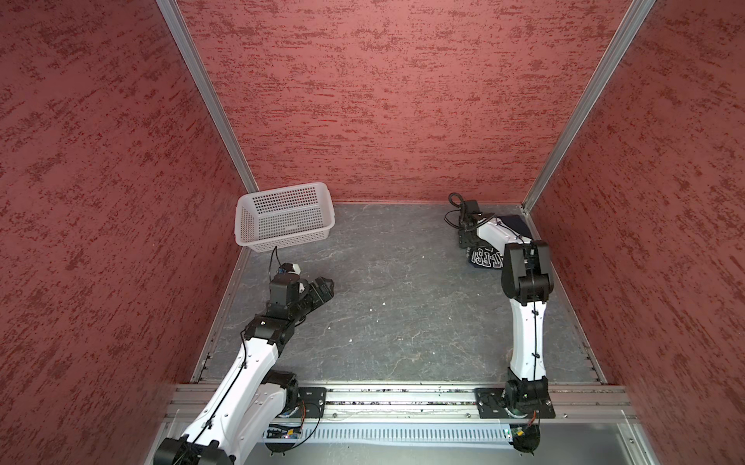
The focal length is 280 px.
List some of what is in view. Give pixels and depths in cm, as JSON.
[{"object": "white plastic laundry basket", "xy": [268, 219], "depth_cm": 116.8}, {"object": "aluminium front rail", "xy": [366, 403], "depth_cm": 76.4}]
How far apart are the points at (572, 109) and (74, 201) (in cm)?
132.9
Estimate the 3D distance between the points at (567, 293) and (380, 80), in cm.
98.4
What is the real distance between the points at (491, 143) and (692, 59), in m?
0.508
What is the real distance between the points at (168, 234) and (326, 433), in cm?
65.9
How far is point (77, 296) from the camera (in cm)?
51.9
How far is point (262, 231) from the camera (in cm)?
113.3
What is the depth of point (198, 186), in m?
0.874
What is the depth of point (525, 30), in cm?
76.9
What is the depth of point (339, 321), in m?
0.904
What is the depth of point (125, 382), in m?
0.616
